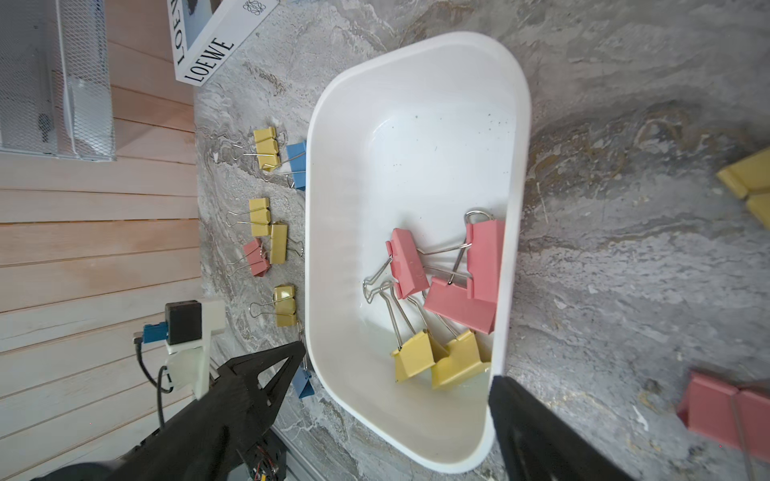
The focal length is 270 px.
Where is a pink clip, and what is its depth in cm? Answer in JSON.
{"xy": [447, 301], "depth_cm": 20.5}
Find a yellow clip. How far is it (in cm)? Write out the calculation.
Location: (279, 234)
Edge pixels: (277, 263), (279, 223)
Apparent size = √((279 − 277)² + (263 − 223)²) = 40 px
Actual size ≈ 5.1 cm
Depth = focal length × actual size ÷ apparent size = 270 × 5.1 ÷ 40 = 34.4 cm
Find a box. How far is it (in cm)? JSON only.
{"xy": [212, 25], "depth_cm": 37.3}
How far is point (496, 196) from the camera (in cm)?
19.2
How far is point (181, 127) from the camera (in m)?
0.583
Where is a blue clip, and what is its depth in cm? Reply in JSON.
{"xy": [295, 151], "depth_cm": 31.4}
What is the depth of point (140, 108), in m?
0.531
